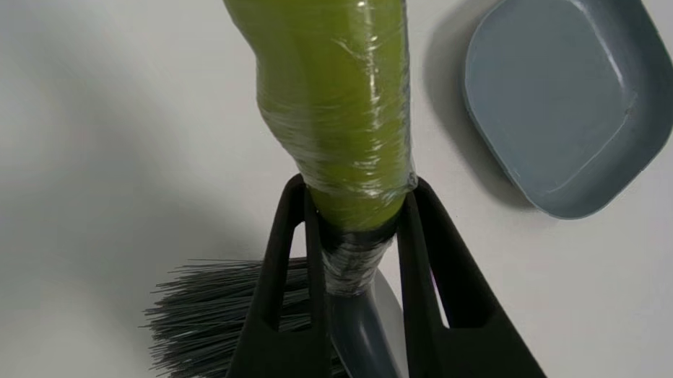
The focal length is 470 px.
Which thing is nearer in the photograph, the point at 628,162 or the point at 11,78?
the point at 11,78

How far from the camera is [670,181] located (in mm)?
322

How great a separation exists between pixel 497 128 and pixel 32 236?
250 millimetres

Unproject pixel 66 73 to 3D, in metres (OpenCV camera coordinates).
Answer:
(-0.126, -0.054, 0.214)

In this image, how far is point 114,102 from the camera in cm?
22.0

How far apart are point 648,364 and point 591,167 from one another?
0.15 meters

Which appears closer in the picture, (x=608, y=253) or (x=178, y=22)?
(x=178, y=22)

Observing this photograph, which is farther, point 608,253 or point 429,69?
point 608,253

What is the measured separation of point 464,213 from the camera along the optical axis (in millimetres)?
275

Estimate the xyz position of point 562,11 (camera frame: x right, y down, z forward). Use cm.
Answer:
(13.7, -10.8, 28.8)

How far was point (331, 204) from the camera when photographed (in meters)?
0.10

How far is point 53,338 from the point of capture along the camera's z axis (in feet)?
0.69

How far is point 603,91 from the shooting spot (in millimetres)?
298

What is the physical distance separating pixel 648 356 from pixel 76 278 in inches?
14.17

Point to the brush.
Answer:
(329, 84)

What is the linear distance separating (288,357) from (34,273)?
191 mm

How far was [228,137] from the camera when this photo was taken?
236 millimetres

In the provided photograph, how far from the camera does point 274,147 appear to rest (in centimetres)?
24.3
